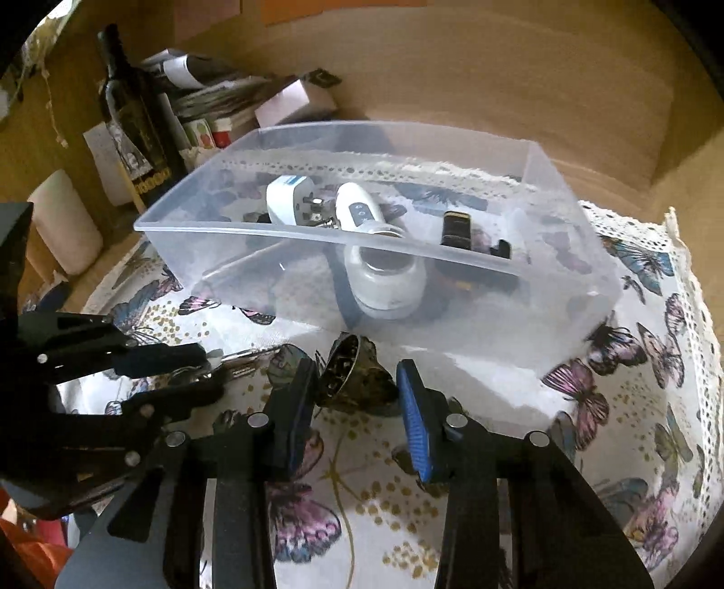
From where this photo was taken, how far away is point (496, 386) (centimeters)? About 13.1 centimetres.
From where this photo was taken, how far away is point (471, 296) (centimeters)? About 10.2 centimetres.
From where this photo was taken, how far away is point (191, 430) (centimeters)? About 12.7 centimetres.
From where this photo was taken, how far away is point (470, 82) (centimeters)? About 22.0 centimetres.
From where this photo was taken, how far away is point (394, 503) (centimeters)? About 10.1 centimetres.
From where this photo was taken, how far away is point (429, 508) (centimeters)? About 9.7 centimetres.
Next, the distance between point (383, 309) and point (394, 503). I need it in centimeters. About 9.2 centimetres.
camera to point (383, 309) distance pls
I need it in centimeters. About 12.9 centimetres.
